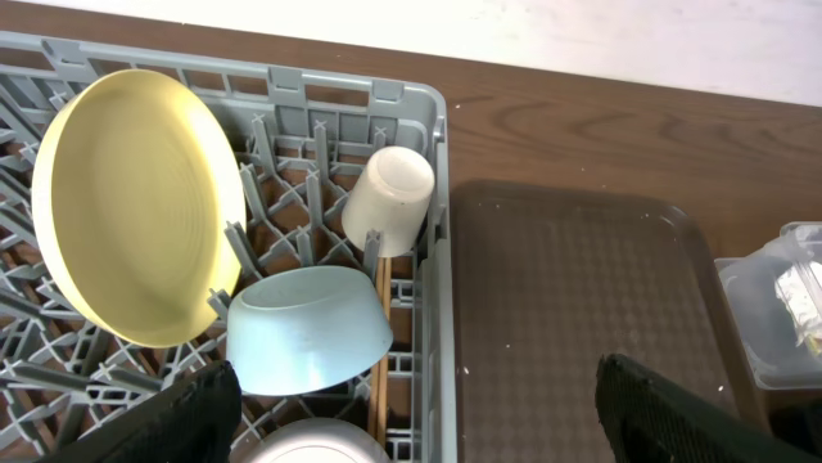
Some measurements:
Estimate the straight-line distance from the gripper tips to the yellow plate at (136, 205). Give it in cm. Round it. Leave out the unit.

27

Looking down from my wrist, is the white cup at (392, 199) off to my left?

yep

Which direction, left or right, aligns the end effector with the wooden chopsticks at (379, 394)?

left

Are my finger tips less than 9 centimetres off from the light blue bowl at (308, 328)?

nope

How far in front of the end effector tip, along its axis, is the white cup at (392, 199)? Give it in cm. Round it. Leave out the unit.

24

Work out how far the wooden chopsticks at (379, 394) is from the camera's viewpoint. Give it in cm. Round it. Leave out the unit.

33

